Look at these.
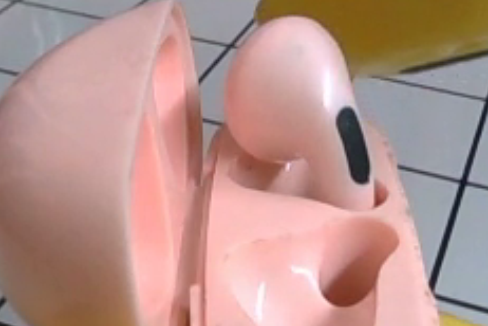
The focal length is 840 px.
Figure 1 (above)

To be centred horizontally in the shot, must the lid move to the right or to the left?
Right

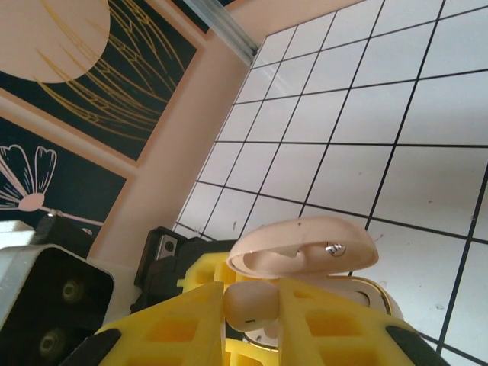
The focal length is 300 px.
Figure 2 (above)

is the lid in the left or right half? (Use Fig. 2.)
Right

